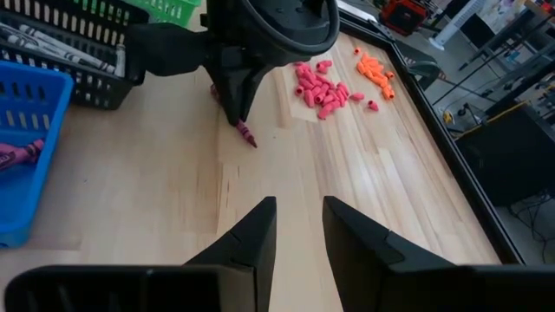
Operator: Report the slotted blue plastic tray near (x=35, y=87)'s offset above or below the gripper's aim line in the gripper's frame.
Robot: up: 33mm
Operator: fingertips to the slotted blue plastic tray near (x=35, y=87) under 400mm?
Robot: yep
